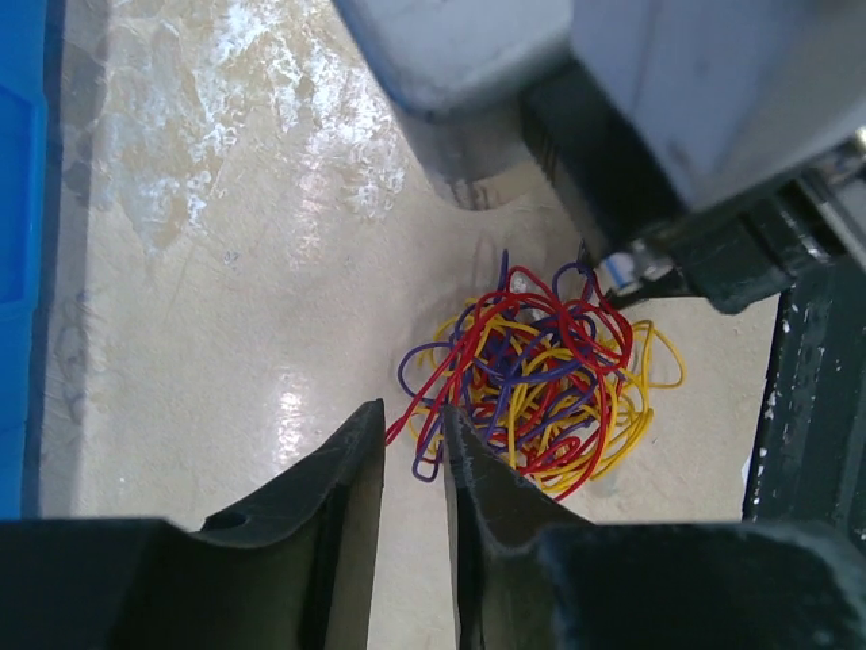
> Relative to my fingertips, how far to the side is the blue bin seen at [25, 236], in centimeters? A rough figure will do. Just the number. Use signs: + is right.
-13
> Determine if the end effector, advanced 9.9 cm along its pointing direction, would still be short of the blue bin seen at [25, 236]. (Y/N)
N.
